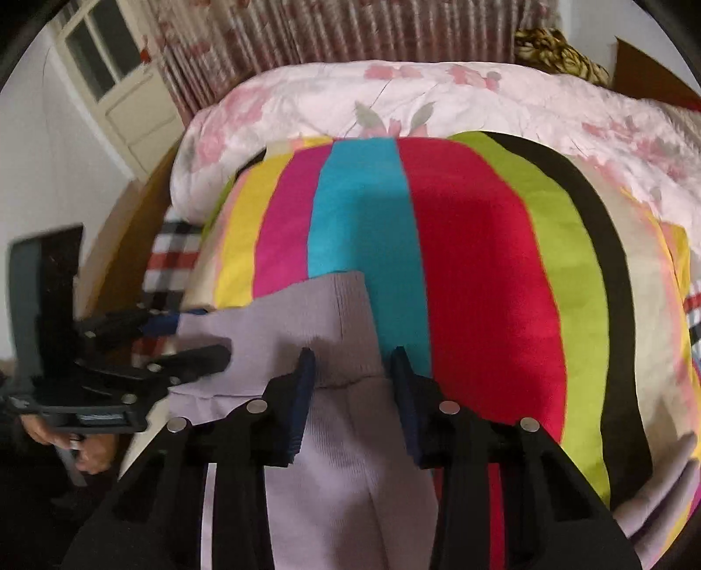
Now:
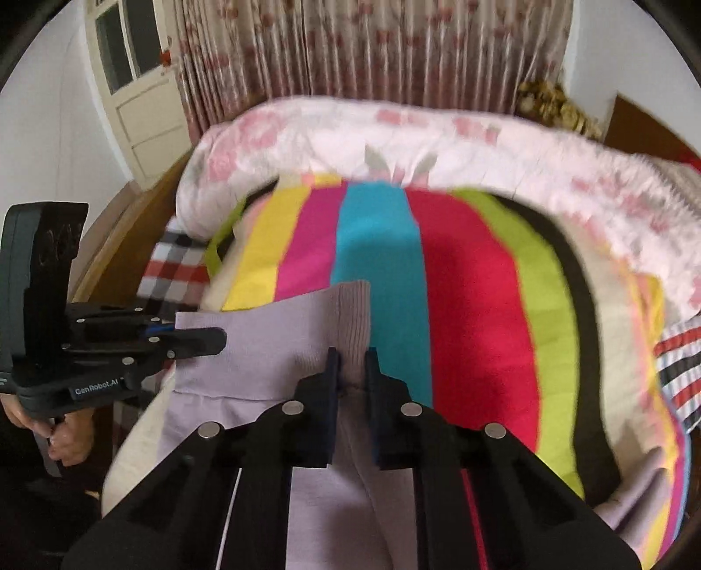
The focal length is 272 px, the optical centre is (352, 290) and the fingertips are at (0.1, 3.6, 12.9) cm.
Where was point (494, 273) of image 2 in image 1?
[505, 225]
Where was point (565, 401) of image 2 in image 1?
[594, 377]
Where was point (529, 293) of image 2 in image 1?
[548, 247]
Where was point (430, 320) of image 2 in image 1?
[431, 285]
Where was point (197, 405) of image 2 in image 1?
[194, 406]
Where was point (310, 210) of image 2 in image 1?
[292, 174]
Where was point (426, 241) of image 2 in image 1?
[421, 194]
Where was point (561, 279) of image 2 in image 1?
[582, 230]
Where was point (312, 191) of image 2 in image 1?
[295, 154]
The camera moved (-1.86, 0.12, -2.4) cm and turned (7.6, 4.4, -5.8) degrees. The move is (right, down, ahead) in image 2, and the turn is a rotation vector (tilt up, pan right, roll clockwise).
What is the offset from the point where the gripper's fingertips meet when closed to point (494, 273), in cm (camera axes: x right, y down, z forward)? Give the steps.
Match in image 1: (505, 225)
Lens distortion: too large to triangulate
Estimated depth ≈ 17.5 cm
Right of the camera ≈ 10.1 cm
Down from the camera ≈ -1.2 cm
Offset = (right, down, depth) − fingertips = (10.1, -1.2, 17.5) − (0.1, 3.6, 12.9) = (10.0, -4.8, 4.6) cm
If I closed now, would that point be between the fingertips? no
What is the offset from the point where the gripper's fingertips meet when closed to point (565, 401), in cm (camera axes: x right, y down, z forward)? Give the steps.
Match in image 1: (594, 377)
Lens distortion: too large to triangulate
Estimated depth ≈ 12.6 cm
Right of the camera ≈ 14.0 cm
Down from the camera ≈ 7.3 cm
Offset = (right, down, depth) − fingertips = (14.0, 7.3, 12.6) − (0.1, 3.6, 12.9) = (13.9, 3.7, -0.3) cm
If I closed now, would that point be between the fingertips? no
